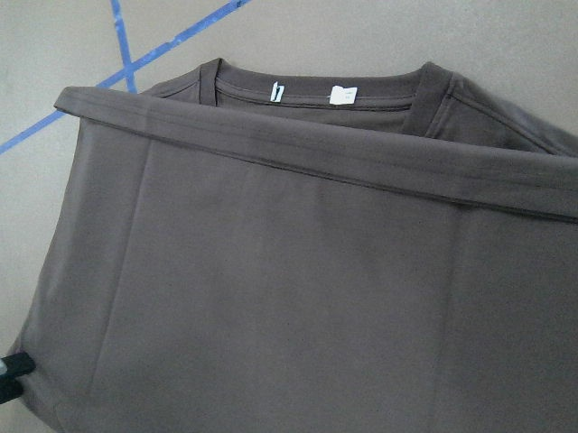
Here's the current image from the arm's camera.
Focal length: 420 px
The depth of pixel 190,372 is 0.321 metres.
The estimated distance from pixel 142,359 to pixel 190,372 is 0.048 metres.
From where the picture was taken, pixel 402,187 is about 0.273 metres away.
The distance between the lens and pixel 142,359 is 0.340 metres.
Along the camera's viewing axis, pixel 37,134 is 0.433 metres out.
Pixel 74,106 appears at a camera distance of 0.415 metres.
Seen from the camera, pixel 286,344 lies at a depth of 0.291 metres.
